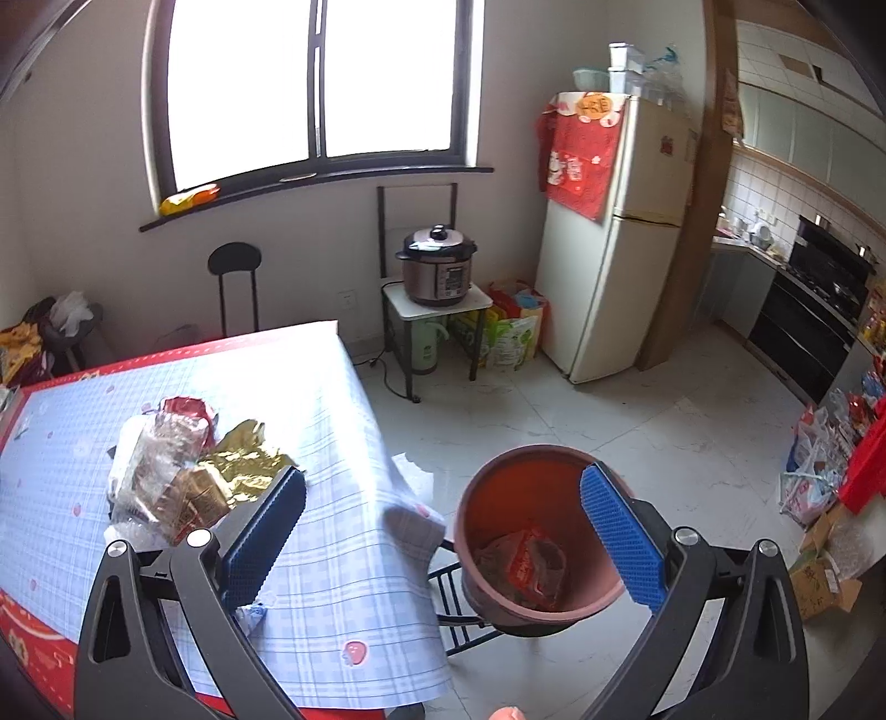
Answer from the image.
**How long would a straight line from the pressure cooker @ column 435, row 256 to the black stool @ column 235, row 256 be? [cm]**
73.6

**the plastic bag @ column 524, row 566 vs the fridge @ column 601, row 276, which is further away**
fridge

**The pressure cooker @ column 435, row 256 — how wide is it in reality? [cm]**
27.5

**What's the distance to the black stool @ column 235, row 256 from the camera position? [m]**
1.025

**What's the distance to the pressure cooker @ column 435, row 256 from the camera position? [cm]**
115.8

